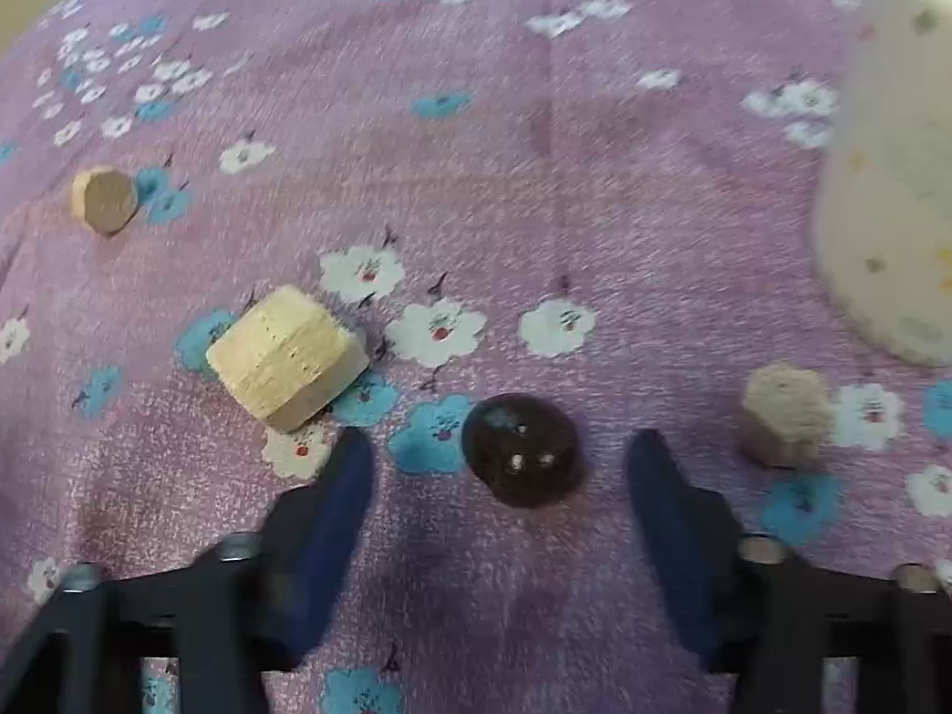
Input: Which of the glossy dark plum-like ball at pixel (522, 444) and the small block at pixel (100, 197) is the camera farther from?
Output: The small block
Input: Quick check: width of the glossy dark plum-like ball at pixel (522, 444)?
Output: 26 mm
